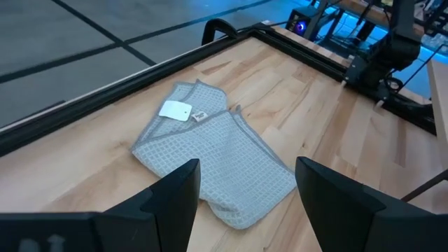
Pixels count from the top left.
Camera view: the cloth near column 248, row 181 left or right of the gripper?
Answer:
right
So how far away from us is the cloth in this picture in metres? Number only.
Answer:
0.329
